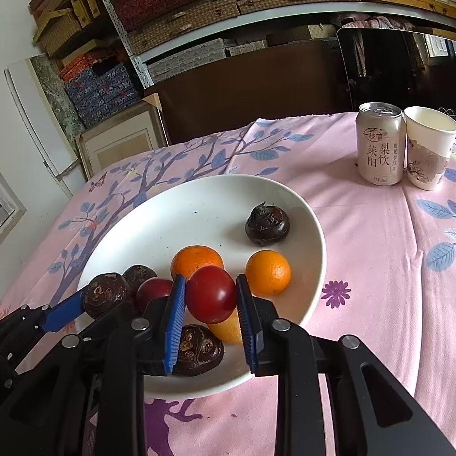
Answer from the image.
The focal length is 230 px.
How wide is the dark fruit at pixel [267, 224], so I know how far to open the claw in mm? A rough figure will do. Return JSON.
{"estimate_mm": 39}
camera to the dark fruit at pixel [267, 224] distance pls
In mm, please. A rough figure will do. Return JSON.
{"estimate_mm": 210}
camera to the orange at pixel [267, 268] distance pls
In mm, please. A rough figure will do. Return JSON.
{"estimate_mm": 166}
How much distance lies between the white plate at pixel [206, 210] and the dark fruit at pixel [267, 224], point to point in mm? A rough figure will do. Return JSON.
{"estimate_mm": 106}
